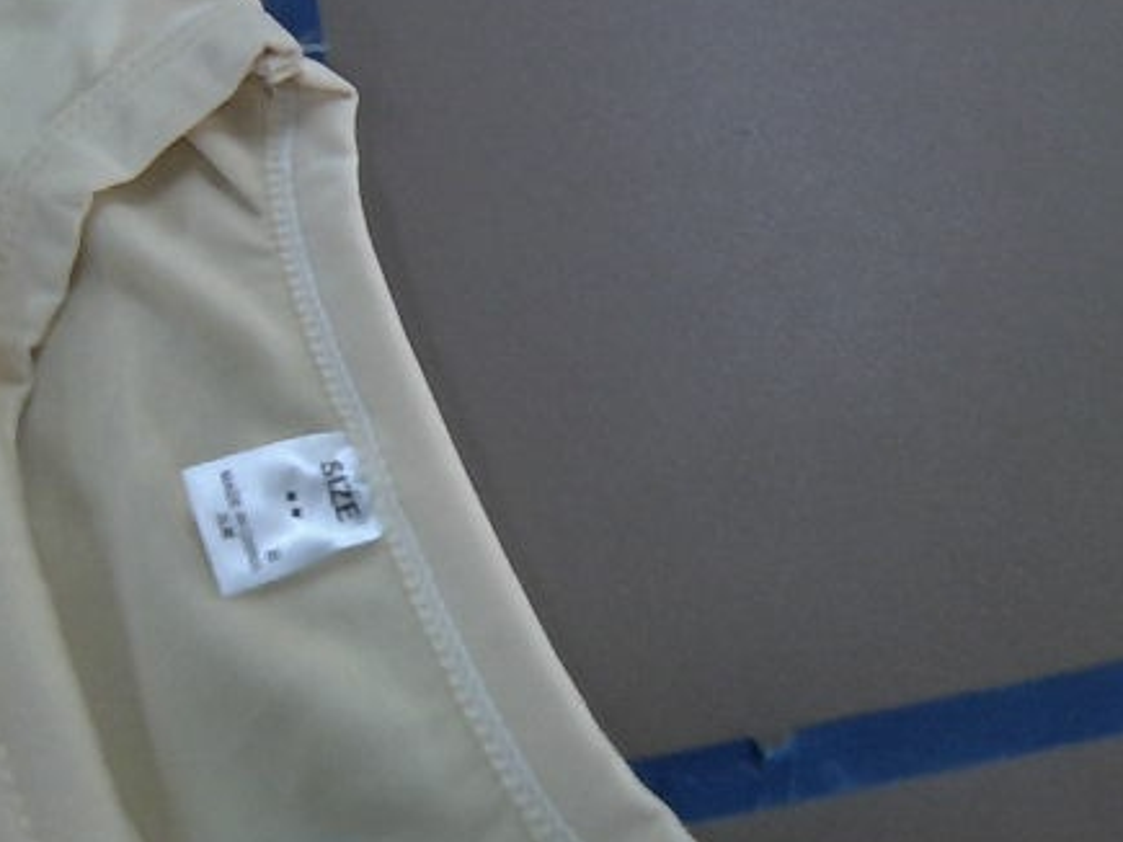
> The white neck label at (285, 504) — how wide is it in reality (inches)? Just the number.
1.0
